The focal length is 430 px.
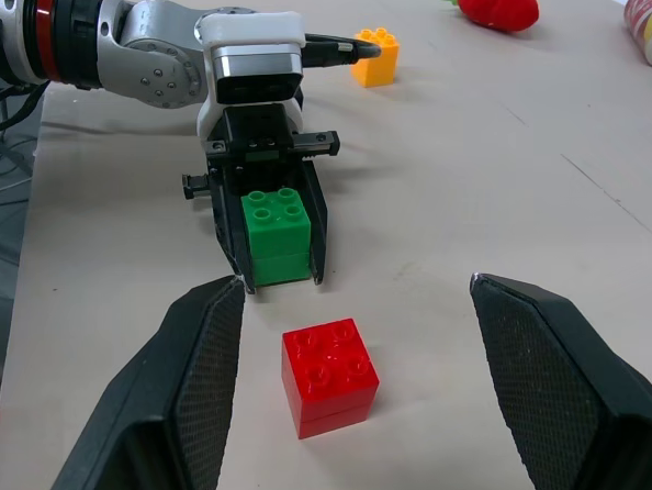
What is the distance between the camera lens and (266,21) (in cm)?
20.6

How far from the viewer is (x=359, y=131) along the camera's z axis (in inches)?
13.66

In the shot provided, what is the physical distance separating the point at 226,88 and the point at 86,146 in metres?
0.147

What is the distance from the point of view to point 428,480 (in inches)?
7.01

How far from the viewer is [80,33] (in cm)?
25.2

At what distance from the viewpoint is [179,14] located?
0.263m

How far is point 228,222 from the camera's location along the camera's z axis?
236 millimetres

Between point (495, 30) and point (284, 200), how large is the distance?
429 mm

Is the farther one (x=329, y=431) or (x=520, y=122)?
(x=520, y=122)

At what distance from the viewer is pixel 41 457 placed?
0.174m

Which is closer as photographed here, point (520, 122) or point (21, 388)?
point (21, 388)

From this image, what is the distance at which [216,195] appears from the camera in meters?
0.246

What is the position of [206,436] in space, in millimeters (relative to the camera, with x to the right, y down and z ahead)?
(-20, 32, 70)

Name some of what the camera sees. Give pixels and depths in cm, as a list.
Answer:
- red cube (329, 375): 17.1 cm

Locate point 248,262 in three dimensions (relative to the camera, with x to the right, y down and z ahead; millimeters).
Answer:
(-41, 9, 229)

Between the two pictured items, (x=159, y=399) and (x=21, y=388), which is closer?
(x=159, y=399)

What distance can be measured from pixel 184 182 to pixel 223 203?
3.3 centimetres

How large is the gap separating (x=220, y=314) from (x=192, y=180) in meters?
0.195
